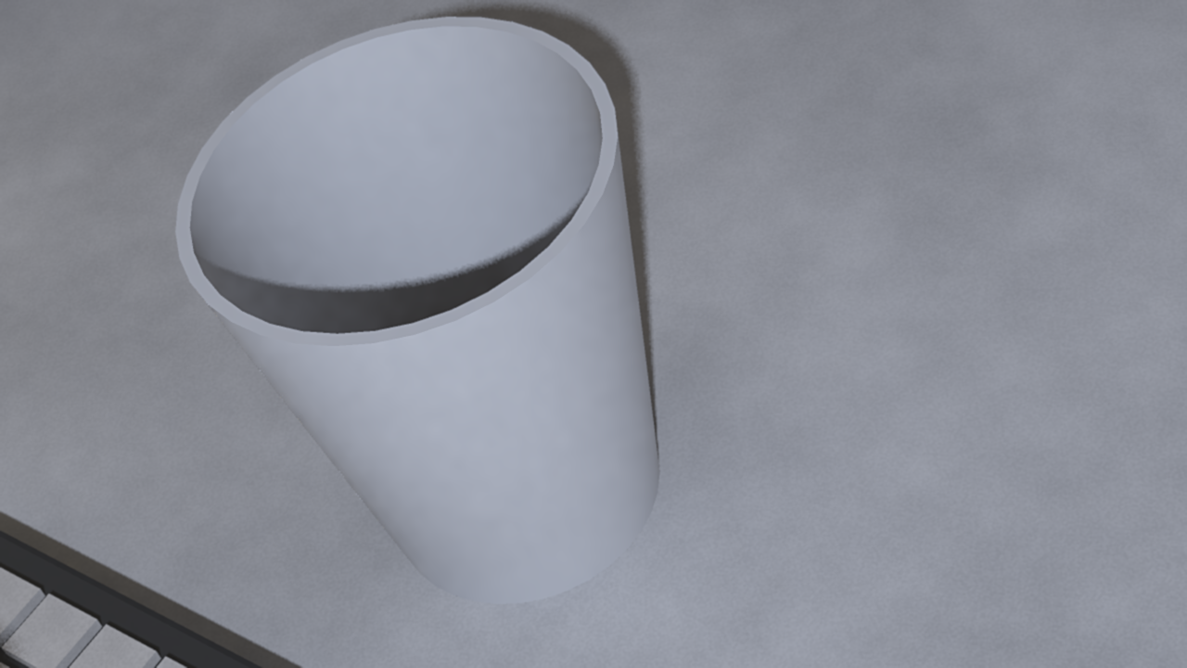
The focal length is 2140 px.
> Work out which of the cup at <422, 227> and point <783, 6> is closer to the camera. Reply in plain English.
The cup at <422, 227>, I think.
> Determine the distance from the cup at <422, 227> to point <805, 652>. Round it. Reply in plain English.
5 in
> Under 42 in from the camera, point <33, 520>? Yes or no?
Yes
> does point <360, 561> sit further than 8.3 in away from the lens
Yes or no?
Yes
